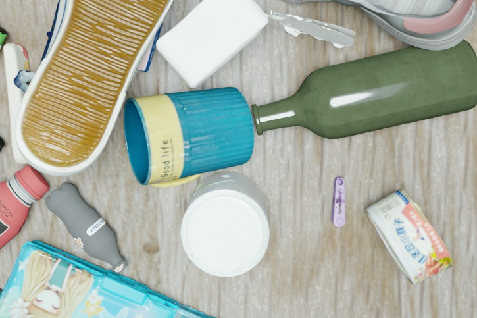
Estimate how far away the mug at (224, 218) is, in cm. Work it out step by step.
Edges: (224, 172), (224, 277)
True size across the line of sight ~ 10.1 cm
Apparent size = 277 - 172 = 105 px
Focal length ~ 600 px
Depth = focal length * true size / apparent size = 600 * 10.1 / 105 = 57.7 cm
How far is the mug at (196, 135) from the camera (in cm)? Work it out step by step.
Edges: (126, 144), (254, 127)
True size across the line of sight ~ 12.7 cm
Apparent size = sqrt((254 - 126)**2 + (144 - 127)**2) = 129 px
Depth = focal length * true size / apparent size = 600 * 12.7 / 129 = 59.1 cm
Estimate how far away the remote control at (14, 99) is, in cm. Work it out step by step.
Edges: (14, 43), (23, 164)
True size across the line of sight ~ 12.7 cm
Apparent size = sqrt((23 - 14)**2 + (164 - 43)**2) = 121 px
Depth = focal length * true size / apparent size = 600 * 12.7 / 121 = 63.0 cm
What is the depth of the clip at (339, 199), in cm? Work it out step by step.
Edges: (338, 176), (338, 227)
True size across the line of sight ~ 5.2 cm
Apparent size = 227 - 176 = 51 px
Depth = focal length * true size / apparent size = 600 * 5.2 / 51 = 61.2 cm
